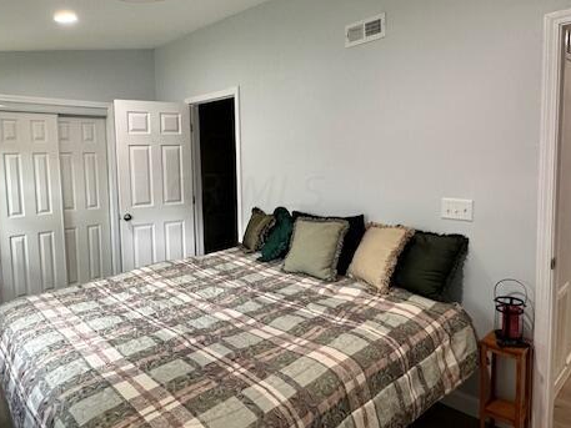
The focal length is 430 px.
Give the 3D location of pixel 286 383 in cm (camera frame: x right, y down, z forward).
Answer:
(0, 57, 150)

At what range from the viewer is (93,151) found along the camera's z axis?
162 inches

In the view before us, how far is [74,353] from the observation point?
1.62 meters

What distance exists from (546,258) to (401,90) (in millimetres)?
1150

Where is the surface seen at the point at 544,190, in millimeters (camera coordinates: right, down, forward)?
(1203, -117, 2144)

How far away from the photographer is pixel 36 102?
3594 millimetres

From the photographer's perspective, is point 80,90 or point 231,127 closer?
point 80,90

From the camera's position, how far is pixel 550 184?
2.12 metres

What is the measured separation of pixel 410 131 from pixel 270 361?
5.20 ft

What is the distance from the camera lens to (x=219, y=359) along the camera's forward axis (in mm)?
1630

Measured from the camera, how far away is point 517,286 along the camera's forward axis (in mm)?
2301

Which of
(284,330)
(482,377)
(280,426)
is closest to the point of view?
(280,426)

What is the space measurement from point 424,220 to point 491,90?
769 millimetres

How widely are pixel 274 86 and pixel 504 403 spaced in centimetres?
243

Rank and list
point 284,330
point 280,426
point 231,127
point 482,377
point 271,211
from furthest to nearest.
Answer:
point 231,127 > point 271,211 > point 482,377 > point 284,330 > point 280,426

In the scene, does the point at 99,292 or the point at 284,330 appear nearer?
the point at 284,330

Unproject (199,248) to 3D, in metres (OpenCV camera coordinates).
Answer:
(-0.89, 0.35, 4.36)

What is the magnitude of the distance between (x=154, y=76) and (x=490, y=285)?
3.64 meters

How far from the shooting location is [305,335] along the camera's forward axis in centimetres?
187

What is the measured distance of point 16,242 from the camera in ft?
11.9

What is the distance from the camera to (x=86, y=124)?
13.2 ft

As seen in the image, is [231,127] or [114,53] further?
[231,127]

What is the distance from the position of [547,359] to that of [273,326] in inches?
54.0
